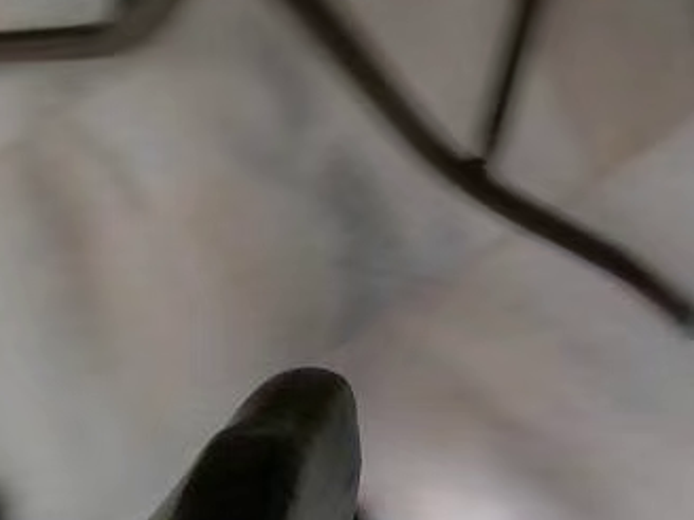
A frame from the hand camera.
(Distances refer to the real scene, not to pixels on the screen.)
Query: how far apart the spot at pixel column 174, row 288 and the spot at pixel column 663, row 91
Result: 0.471 m
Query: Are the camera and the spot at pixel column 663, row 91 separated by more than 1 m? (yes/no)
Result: no
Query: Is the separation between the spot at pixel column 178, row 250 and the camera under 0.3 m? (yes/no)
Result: no
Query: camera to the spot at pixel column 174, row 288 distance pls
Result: 0.665 m
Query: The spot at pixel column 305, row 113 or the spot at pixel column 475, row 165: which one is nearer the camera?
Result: the spot at pixel column 475, row 165
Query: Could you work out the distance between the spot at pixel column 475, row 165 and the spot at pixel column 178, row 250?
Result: 0.259 m
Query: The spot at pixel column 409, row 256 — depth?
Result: 0.661 m
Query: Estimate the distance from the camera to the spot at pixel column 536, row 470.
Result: 0.623 m
